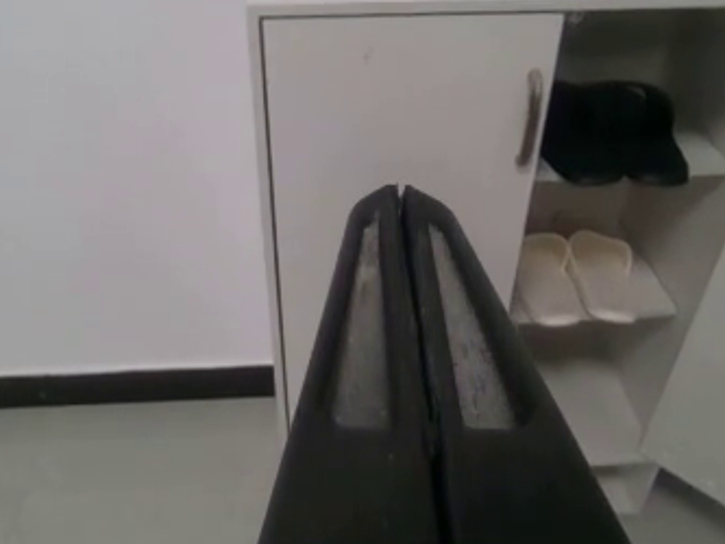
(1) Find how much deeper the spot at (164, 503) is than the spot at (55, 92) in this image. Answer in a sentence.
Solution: From the viewpoint, the spot at (164, 503) is farther than the spot at (55, 92) by approximately 25.4 cm.
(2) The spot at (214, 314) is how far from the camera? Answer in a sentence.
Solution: The camera depth at the spot at (214, 314) is 127.5 cm.
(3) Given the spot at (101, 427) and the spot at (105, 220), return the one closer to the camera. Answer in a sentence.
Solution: Between the spot at (101, 427) and the spot at (105, 220), the lens is nearest to the spot at (105, 220).
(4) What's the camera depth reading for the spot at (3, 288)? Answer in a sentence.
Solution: The spot at (3, 288) sits 119.7 cm from the camera.
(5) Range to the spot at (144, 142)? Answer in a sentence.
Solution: From where the picture was taken, the spot at (144, 142) is about 104.6 cm away.
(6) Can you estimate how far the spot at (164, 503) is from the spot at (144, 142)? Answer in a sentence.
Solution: The distance of the spot at (144, 142) from the spot at (164, 503) is about 62.5 cm.
